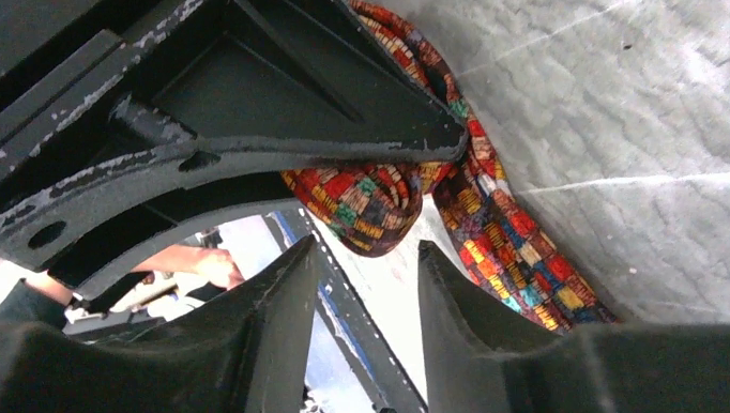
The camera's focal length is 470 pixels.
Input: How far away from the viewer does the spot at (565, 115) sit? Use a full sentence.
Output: The spot at (565, 115) has a depth from the camera of 0.115 m.
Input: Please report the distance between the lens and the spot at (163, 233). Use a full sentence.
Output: The image puts the spot at (163, 233) at a depth of 0.145 m.
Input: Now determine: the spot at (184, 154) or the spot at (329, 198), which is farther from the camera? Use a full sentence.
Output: Seen from the camera, of the spot at (184, 154) and the spot at (329, 198) the further one is the spot at (329, 198).
